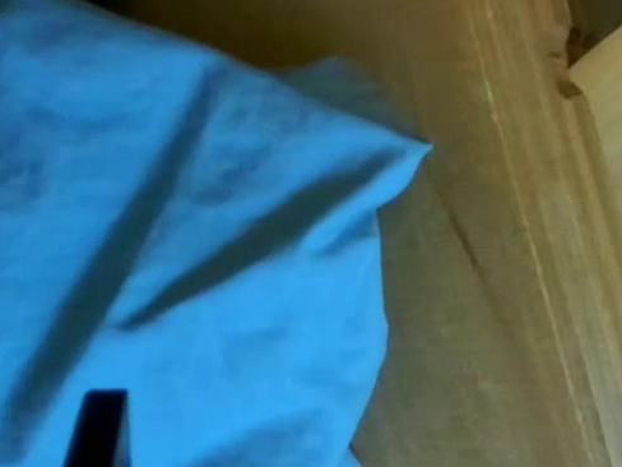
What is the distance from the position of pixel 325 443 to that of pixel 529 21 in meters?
0.128

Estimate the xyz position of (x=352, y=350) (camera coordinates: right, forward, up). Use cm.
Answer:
(1.1, 25.5, -3.2)

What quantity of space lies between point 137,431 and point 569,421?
0.125 meters

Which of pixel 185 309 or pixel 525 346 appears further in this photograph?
pixel 525 346

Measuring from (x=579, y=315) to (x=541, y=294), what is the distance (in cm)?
1.3

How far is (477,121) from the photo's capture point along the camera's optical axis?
27.1 cm

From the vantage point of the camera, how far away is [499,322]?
278mm

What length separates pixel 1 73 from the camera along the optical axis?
0.242 m

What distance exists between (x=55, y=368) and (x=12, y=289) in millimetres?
24

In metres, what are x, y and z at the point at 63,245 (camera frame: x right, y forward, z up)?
(-0.067, 0.247, -0.003)

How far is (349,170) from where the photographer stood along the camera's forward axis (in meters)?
0.243

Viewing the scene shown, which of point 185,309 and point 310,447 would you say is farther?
point 310,447

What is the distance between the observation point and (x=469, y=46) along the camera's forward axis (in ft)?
0.883

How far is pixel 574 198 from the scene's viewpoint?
10.70 inches

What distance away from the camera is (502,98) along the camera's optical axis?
0.884ft

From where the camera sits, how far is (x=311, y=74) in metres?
0.259

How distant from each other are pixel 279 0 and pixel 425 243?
0.083 m

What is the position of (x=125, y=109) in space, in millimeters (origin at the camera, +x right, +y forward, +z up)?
(-49, 246, 33)

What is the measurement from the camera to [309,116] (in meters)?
0.244

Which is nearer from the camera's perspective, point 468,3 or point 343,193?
point 343,193

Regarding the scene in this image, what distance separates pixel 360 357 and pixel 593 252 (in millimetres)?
75
